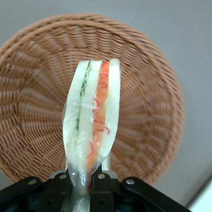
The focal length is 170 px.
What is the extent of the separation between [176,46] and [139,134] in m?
0.156

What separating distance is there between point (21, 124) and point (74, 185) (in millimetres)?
209

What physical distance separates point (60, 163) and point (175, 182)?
22.2 centimetres

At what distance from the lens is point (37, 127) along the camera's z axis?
0.936ft

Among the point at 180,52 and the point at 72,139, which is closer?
the point at 72,139

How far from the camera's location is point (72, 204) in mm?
114

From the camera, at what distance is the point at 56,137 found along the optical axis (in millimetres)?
291

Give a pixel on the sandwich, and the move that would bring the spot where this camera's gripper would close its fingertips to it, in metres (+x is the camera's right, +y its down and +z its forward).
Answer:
(86, 110), offset (0.002, -0.051, -0.018)

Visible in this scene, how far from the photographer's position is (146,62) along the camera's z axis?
0.771ft

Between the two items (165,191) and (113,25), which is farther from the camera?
(165,191)

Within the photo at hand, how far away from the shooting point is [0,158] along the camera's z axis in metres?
0.254

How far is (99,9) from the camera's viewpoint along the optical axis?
26.2 cm

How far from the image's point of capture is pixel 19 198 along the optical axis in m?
0.094

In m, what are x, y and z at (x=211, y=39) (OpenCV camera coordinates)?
(0.166, -0.105, 0.277)

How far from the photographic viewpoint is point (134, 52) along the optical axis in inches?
9.20

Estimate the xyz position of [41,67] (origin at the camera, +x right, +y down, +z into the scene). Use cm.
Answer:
(-10.1, -6.1, 26.6)

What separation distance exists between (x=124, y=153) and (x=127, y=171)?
1.19 inches

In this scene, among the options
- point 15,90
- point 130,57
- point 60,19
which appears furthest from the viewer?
point 15,90
